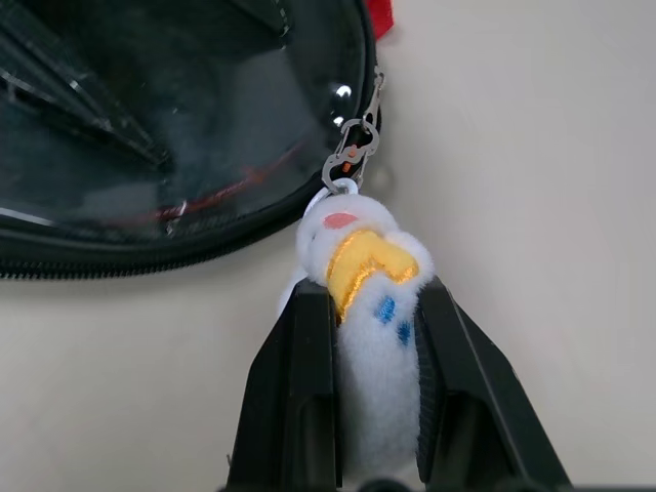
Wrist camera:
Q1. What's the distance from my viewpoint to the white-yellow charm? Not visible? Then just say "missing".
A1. about 2.8 inches

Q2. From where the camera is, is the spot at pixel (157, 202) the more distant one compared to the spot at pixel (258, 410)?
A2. yep

